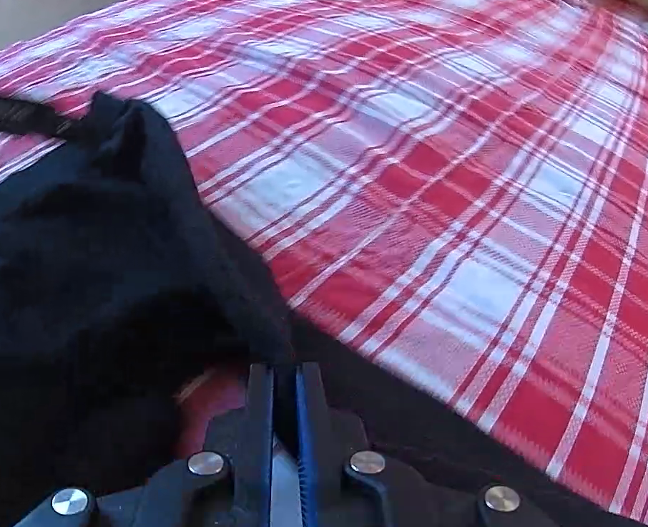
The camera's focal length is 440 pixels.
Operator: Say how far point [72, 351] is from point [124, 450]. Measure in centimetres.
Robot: about 7 centimetres
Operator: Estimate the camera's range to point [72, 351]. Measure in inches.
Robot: about 8 inches
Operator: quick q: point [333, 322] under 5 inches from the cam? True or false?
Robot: false
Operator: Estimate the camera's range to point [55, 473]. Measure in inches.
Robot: about 7 inches
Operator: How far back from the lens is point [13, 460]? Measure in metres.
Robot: about 0.17 metres
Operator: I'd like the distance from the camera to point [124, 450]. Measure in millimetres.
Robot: about 179 millimetres
